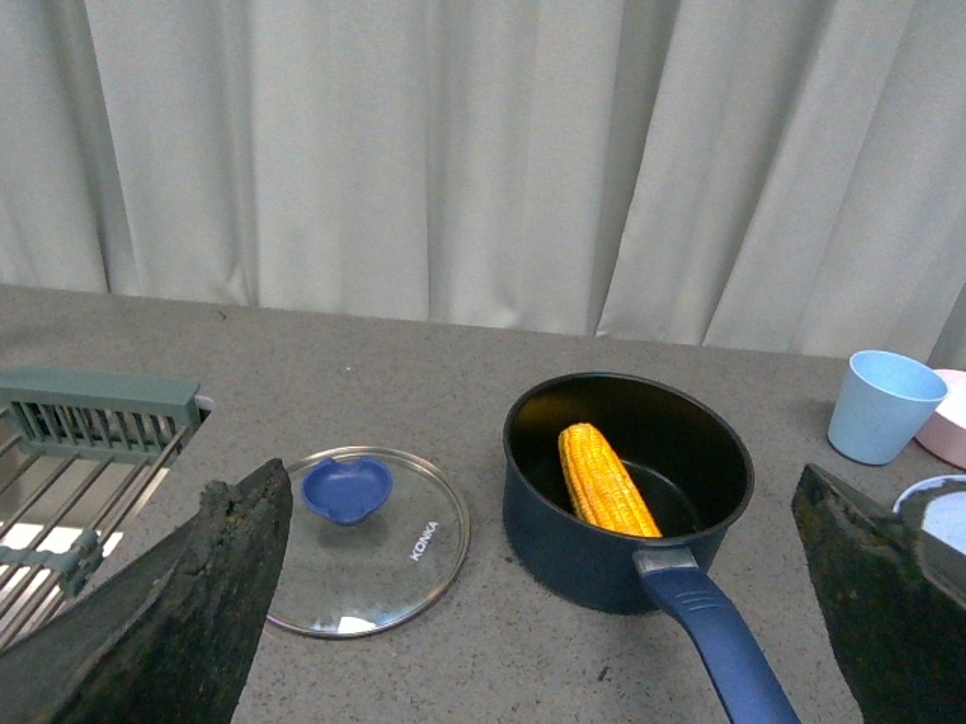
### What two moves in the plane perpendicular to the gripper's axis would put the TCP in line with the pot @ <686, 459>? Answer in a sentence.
Aligning the claw with the pot @ <686, 459> in the gripper's own frame takes 153 mm to the right and 235 mm down.

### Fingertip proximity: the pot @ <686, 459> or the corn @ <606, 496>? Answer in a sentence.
Checking the pot @ <686, 459> against the corn @ <606, 496>, the one nearer my gripper is the corn.

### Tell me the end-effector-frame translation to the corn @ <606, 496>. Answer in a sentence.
In the gripper frame, the offset from the fingertips to the corn @ <606, 496> is 73 mm to the right, 206 mm down and 226 mm forward.

